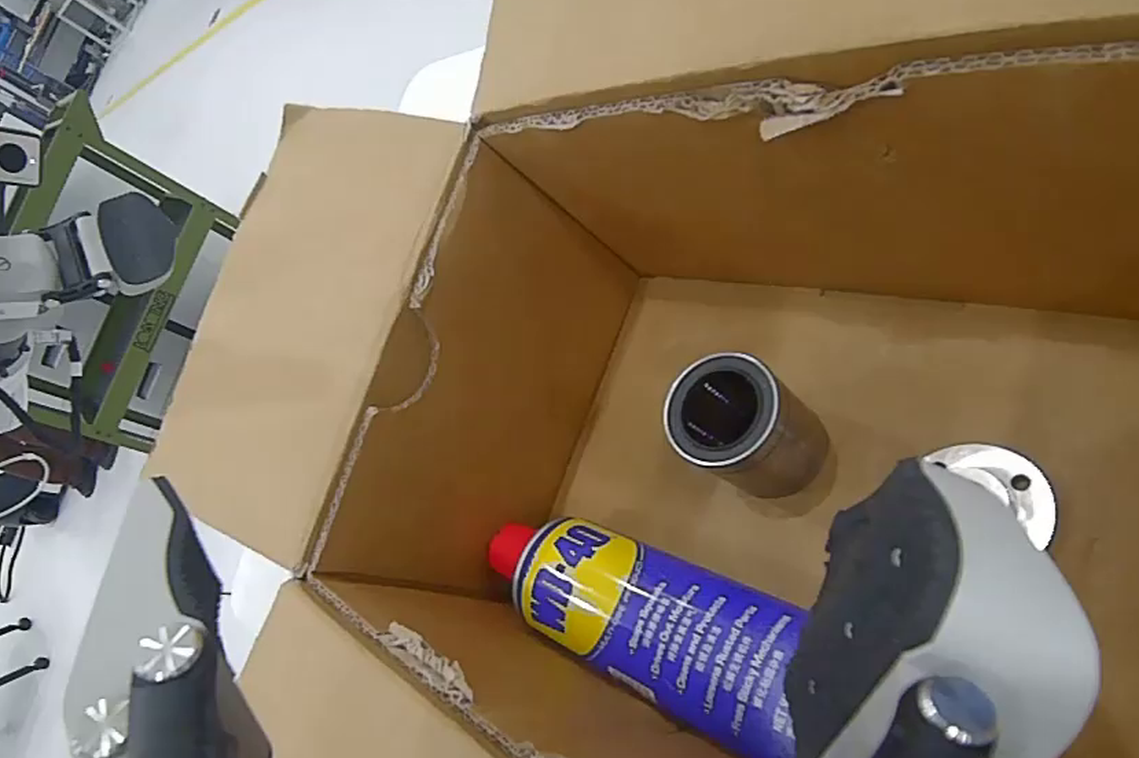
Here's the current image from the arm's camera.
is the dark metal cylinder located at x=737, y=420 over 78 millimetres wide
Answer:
no
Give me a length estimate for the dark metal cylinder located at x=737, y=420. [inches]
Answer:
3.2 inches
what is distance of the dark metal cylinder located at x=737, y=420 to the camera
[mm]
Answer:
299 millimetres
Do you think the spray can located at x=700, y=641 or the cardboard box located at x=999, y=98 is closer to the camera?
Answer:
the cardboard box
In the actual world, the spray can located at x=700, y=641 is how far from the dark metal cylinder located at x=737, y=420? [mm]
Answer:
100 millimetres
